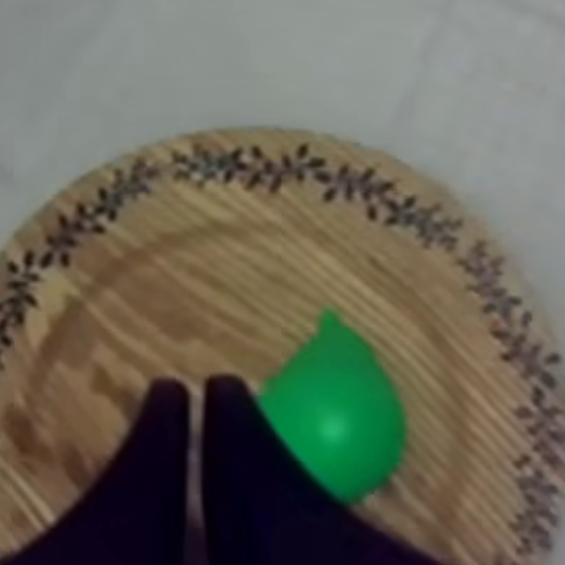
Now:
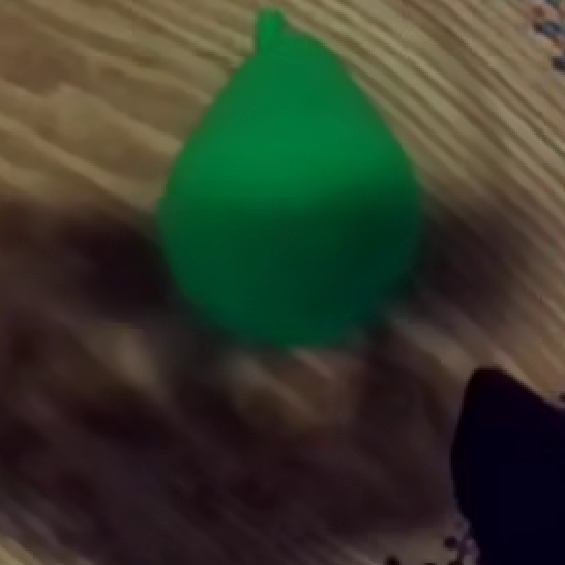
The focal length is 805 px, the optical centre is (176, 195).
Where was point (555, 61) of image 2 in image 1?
[503, 355]
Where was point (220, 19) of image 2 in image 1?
[298, 312]
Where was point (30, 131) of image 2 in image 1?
[167, 364]
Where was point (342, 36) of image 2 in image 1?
[372, 330]
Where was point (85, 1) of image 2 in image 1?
[216, 288]
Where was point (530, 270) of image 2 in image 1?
[474, 484]
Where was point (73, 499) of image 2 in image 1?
out of view
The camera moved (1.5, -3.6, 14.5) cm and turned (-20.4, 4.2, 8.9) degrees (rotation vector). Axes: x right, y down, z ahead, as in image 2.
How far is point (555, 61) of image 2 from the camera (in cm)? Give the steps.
Match in image 1: (503, 355)
Lens distortion: too large to triangulate
Depth ≈ 21.7 cm
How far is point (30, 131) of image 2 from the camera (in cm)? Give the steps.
Match in image 1: (167, 364)
Lens distortion: small
Corrected for the turn = (167, 364) rotated by (20.4, -4.2, -8.9) degrees = (112, 79)
Disparity in x = 112 - 30 = 82 px
Pixels from centre = 112 - 176 = -64 px
Depth = (focal length * move right - pixels from centre * move ahead) / disparity = (805 * 1.5 - (-64) * 14.5) / 82 = (1207.5 - (-928)) / 82 = 2135.5 / 82 = 26.0 cm
